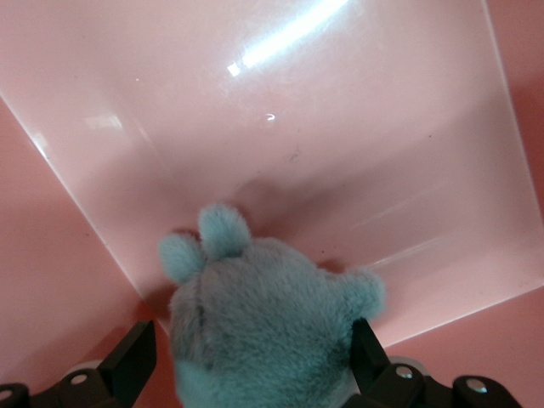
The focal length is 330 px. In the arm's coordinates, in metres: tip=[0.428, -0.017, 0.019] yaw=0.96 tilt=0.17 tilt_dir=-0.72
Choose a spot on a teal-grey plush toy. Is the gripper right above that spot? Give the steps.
Teal-grey plush toy: pixel (272, 331)
Going straight down, the gripper lands at: (252, 325)
Gap right in the picture ≈ 0.011 m
Gap up in the picture ≈ 0.019 m
Picture right, in the arm's axes = (cos(yaw), sin(yaw)) = (cos(0.96), sin(0.96)) = (0.574, 0.819)
Picture up, in the arm's axes = (-sin(yaw), cos(yaw)) = (-0.819, 0.574)
Move = gap right × picture right + gap up × picture up = 0.011 × (0.574, 0.819) + 0.019 × (-0.819, 0.574) = (-0.009, 0.020) m
Target = tip + move = (0.428, -0.017) + (-0.009, 0.020) = (0.419, 0.003) m
Distance to move = √((-0.009)² + 0.020²) = 0.022 m
Lined up (within 0.02 m)? 0.022 ≥ 0.02, so no
